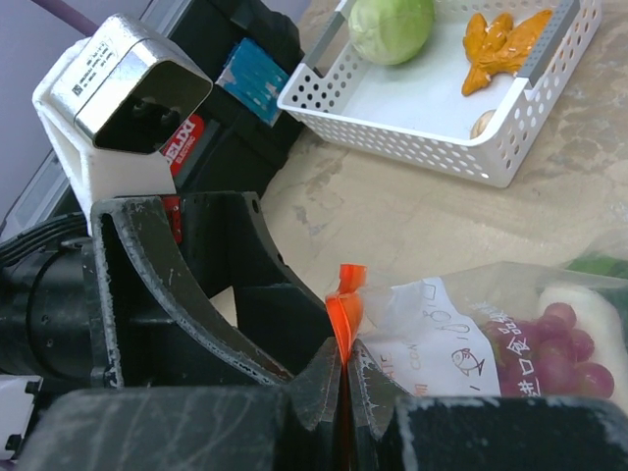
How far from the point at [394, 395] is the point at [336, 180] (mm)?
444 millimetres

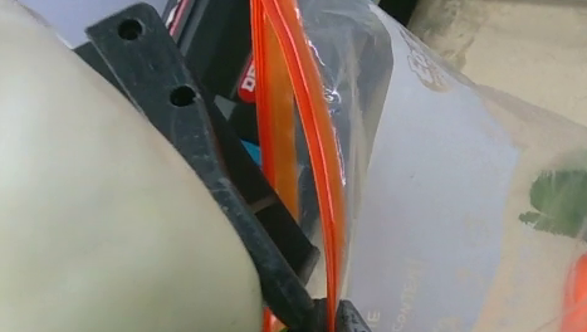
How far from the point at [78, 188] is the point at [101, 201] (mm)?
4 millimetres

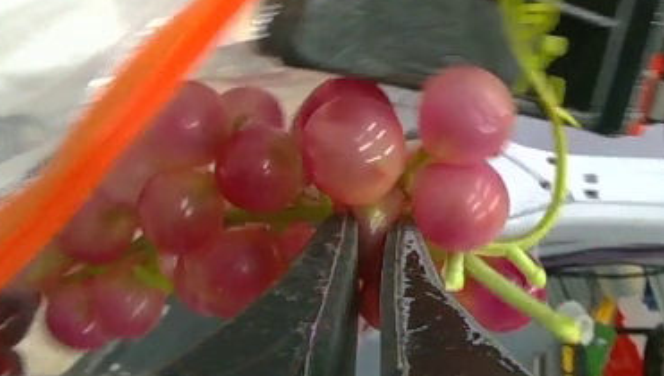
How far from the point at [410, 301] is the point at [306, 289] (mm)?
14 millimetres

